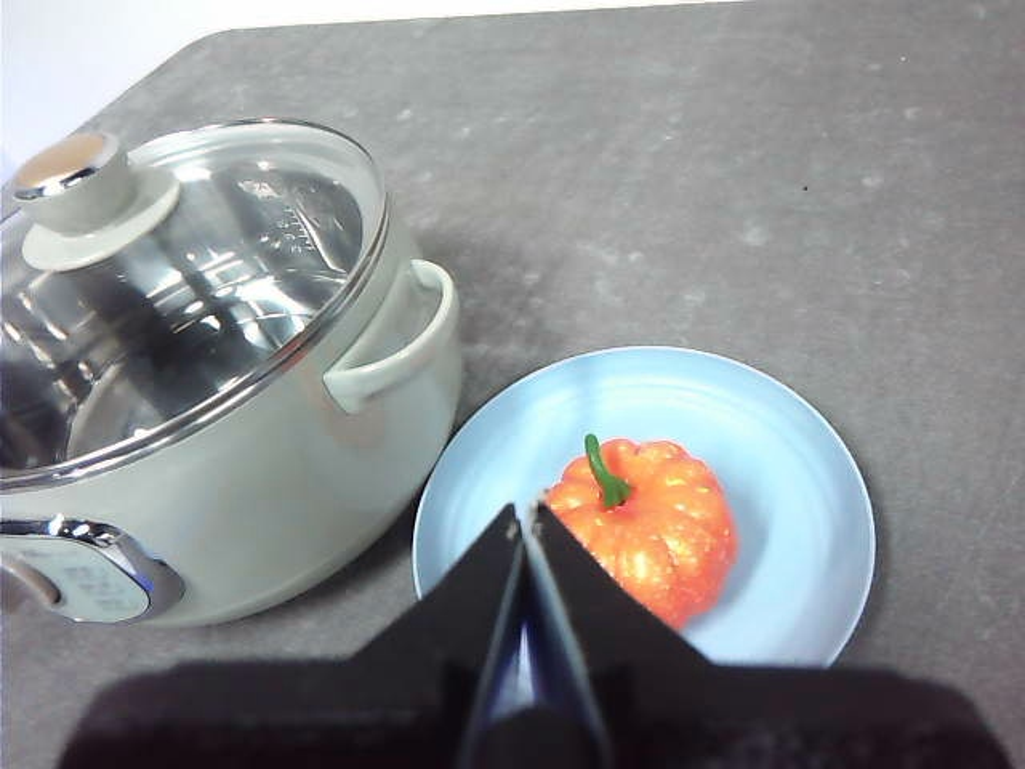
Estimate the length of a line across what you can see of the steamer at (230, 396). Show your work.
True span ≈ 25.6 cm
Endpoints: (230, 124), (230, 620)
Apparent span = 620 - 124 = 496 px
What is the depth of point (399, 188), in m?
0.587
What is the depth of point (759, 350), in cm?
39.8
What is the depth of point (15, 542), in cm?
26.9
